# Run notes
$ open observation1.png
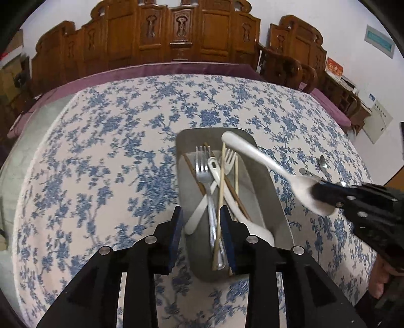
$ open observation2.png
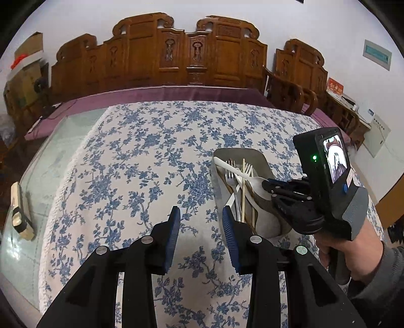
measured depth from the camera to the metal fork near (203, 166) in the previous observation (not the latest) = 23.5 cm
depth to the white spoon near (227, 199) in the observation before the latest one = 21.7 cm
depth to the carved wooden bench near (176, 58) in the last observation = 97.3 cm
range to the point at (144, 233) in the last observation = 25.3 cm
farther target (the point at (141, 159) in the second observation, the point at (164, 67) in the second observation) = the point at (164, 67) in the second observation
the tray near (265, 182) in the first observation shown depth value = 20.9 cm
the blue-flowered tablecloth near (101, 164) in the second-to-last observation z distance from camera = 24.2 cm
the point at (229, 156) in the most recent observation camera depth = 35.4 cm
